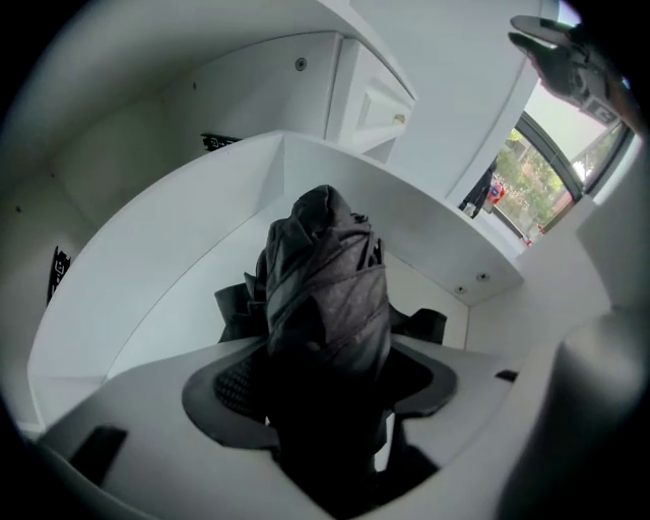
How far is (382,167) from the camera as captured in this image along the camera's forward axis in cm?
11.7

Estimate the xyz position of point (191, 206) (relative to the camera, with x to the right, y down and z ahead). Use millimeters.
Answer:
(-108, -43, 98)

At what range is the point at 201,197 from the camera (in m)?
0.102

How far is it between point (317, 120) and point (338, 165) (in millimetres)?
61

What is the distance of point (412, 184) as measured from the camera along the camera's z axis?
0.361 feet

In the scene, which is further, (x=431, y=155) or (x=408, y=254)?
(x=431, y=155)

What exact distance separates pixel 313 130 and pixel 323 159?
0.149 ft

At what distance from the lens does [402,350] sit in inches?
2.88

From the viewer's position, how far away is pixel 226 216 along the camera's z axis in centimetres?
13.5

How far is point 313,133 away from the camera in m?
0.140

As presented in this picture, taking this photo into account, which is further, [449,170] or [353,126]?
[449,170]

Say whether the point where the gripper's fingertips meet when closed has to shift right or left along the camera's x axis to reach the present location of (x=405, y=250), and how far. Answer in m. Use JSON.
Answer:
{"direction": "right", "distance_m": 0.076}

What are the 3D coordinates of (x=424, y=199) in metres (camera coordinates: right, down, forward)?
(0.084, -0.050, 0.111)

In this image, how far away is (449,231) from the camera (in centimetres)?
11.4

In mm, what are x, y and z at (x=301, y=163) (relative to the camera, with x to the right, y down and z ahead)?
(-24, -102, 146)

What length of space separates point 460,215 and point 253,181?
7.72 inches

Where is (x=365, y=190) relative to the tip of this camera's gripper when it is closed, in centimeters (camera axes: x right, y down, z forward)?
(3.0, -11.8, 2.3)

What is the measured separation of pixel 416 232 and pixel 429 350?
10.3cm

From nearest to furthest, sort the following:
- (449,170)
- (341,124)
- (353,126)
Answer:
1. (341,124)
2. (353,126)
3. (449,170)

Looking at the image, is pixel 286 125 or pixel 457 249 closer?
pixel 457 249

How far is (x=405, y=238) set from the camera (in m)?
0.140

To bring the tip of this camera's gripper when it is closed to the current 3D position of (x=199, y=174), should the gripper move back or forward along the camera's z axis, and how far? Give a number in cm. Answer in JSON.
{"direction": "back", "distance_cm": 2.0}

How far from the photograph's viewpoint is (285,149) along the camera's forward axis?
14.3 cm

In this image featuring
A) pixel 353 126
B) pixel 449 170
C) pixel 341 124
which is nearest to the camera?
pixel 341 124

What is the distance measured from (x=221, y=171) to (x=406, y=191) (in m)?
0.157

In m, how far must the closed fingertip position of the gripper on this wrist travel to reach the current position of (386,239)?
0.102

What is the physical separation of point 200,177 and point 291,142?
9.6cm
